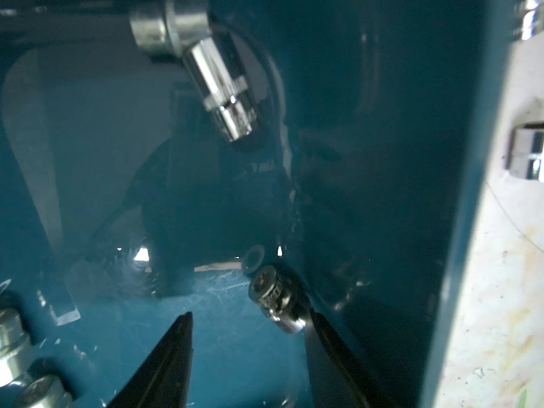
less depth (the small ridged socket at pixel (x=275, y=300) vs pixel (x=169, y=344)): pixel (x=169, y=344)
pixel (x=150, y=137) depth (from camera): 0.082 metres
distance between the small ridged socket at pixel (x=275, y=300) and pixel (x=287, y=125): 0.073 metres
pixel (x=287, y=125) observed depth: 0.092 metres
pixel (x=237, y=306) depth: 0.119 metres
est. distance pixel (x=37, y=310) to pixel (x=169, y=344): 0.068 metres
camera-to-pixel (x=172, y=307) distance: 0.109 metres
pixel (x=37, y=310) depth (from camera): 0.090 metres
